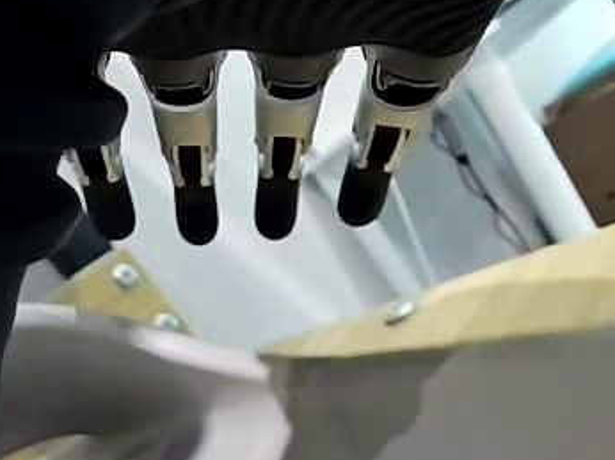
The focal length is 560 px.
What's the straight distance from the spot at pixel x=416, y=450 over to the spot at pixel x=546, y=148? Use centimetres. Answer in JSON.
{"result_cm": 81.5}
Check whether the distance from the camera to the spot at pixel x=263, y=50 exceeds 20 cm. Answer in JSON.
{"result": false}
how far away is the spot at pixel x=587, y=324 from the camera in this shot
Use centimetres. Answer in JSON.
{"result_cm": 10.8}
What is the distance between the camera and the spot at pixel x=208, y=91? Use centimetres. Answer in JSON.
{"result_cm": 14.6}
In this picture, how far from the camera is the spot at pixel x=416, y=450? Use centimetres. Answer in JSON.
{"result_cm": 10.8}
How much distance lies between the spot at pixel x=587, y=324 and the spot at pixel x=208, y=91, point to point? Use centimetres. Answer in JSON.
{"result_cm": 9.9}
